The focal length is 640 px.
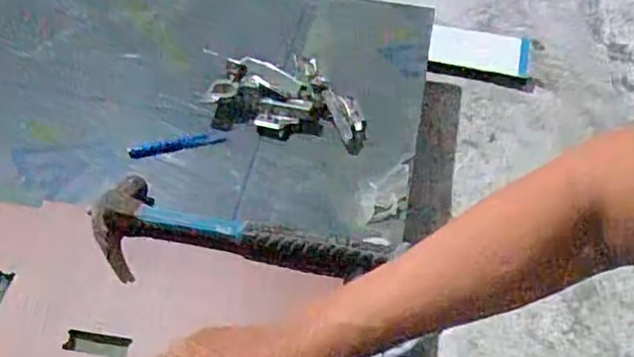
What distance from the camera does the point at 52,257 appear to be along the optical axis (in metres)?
0.578

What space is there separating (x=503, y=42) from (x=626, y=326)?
1.462 ft

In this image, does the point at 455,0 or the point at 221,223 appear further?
the point at 455,0

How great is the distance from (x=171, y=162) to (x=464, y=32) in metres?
0.487

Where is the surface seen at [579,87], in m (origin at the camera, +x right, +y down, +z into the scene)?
(0.394, -0.136, 0.955)

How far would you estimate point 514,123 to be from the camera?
83.0 cm

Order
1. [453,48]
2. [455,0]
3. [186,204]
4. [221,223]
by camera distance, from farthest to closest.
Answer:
[455,0] > [453,48] > [186,204] > [221,223]

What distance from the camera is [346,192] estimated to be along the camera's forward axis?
2.053 feet

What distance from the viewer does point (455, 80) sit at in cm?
86.0

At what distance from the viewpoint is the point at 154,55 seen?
0.695 m

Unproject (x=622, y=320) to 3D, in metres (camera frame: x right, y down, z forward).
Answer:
(0.312, 0.144, 0.650)

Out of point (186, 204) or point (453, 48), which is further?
point (453, 48)

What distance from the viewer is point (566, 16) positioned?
1.040 meters

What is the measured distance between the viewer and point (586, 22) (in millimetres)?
1047

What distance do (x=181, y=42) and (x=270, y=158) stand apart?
6.97 inches

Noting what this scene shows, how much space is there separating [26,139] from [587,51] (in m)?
0.821

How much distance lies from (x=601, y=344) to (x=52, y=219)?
0.548 meters

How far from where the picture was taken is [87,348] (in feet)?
1.650

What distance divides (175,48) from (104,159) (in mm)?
147

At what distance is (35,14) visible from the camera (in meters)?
0.718

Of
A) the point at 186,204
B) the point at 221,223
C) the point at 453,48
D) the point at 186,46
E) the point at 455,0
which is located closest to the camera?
the point at 221,223

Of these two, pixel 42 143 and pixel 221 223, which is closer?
pixel 221 223

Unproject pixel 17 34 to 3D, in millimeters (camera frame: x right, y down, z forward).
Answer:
(-342, -164, 727)
